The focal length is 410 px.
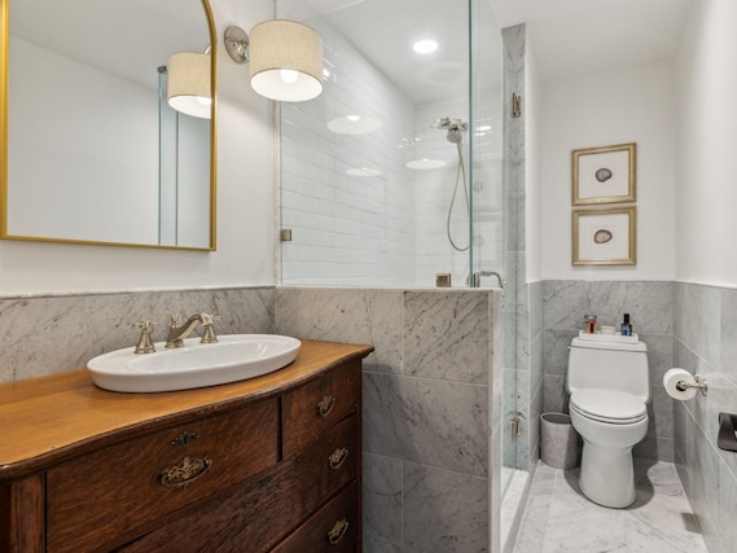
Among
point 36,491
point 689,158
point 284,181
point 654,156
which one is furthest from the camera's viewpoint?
point 654,156

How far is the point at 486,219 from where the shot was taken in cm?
180

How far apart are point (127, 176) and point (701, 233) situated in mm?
2447

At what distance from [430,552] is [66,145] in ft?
5.58

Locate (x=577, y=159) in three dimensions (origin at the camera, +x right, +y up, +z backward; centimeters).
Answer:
(147, 82, -288)

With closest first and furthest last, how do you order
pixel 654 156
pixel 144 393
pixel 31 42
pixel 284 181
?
pixel 144 393 → pixel 31 42 → pixel 284 181 → pixel 654 156

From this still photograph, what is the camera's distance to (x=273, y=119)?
5.97 ft

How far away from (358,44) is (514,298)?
4.99 feet

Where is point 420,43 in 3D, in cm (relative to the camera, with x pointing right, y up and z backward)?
(24, 108, -191)

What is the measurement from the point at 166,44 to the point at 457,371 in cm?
146

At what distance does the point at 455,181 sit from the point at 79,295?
1.45m

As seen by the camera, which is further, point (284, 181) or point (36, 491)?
point (284, 181)

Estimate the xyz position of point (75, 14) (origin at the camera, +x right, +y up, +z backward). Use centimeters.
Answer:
(-80, 71, -114)

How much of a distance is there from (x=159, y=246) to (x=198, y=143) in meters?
0.40

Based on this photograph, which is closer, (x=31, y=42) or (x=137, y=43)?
(x=31, y=42)

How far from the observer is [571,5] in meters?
2.18

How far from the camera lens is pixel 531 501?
2.19 meters

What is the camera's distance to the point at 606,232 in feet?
9.26

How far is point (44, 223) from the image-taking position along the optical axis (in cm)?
108

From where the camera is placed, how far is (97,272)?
119 cm

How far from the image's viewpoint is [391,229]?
2.12m

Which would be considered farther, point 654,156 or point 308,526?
point 654,156

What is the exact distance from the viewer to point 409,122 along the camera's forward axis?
2099mm
